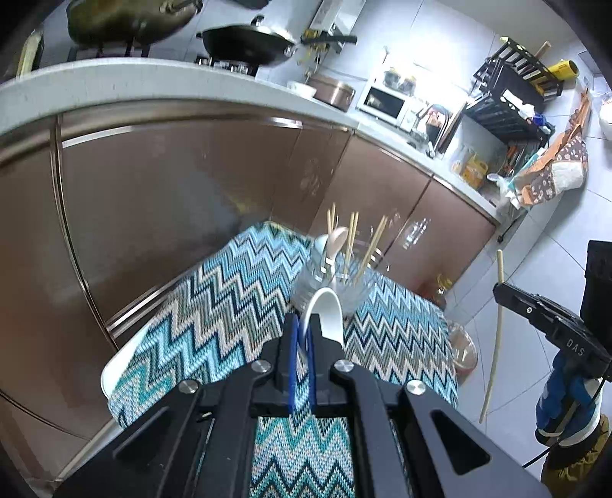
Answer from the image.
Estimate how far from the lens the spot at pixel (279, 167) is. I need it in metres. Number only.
0.595
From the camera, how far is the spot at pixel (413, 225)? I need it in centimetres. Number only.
112.3
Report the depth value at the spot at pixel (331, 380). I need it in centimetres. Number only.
7.7
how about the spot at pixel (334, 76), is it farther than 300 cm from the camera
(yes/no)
No
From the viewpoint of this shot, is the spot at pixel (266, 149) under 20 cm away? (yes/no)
No
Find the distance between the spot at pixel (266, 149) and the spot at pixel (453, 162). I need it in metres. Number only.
1.456
